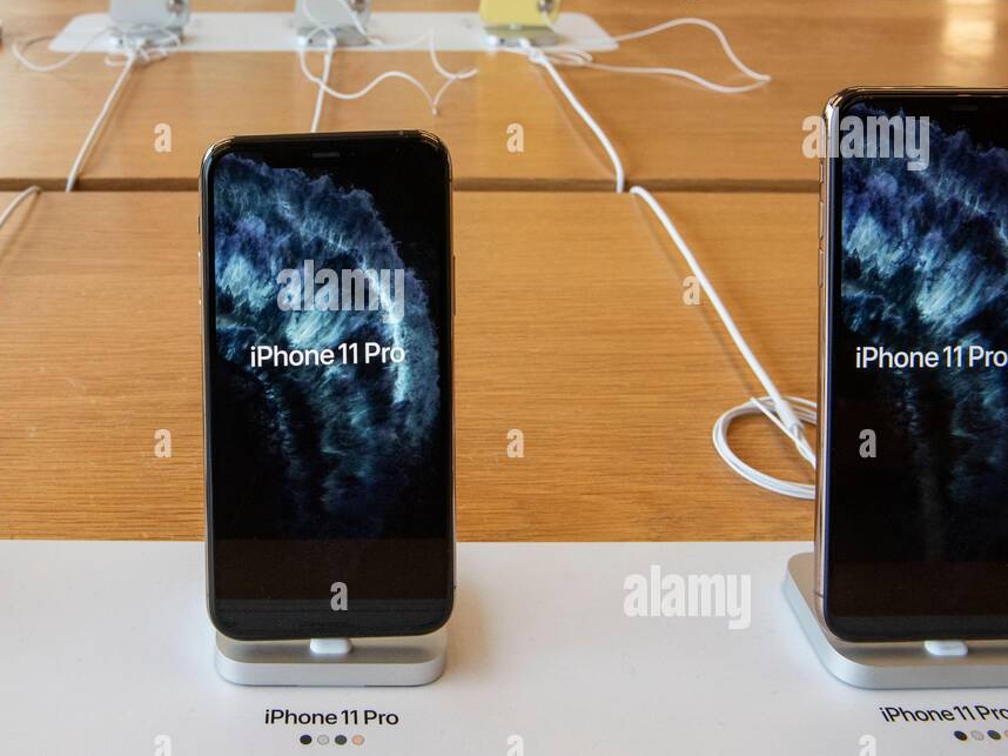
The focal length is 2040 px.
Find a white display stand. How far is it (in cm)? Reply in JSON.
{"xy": [293, 38], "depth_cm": 198.5}
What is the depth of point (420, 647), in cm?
100.1
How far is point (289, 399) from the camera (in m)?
0.999
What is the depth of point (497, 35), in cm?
197.6
